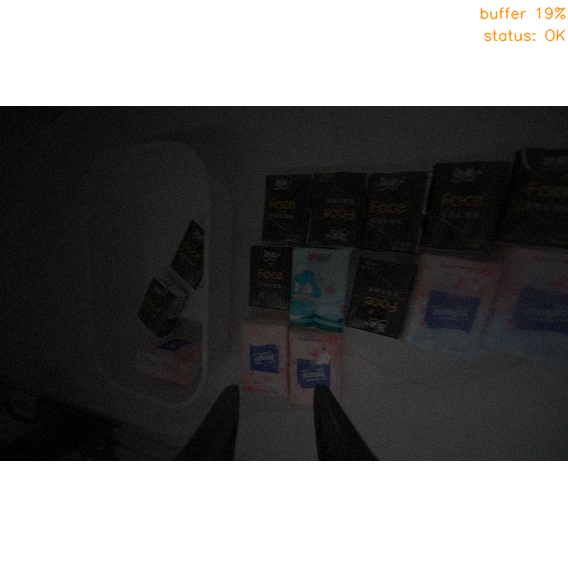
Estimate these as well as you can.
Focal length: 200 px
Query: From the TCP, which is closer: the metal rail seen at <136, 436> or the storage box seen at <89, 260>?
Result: the storage box
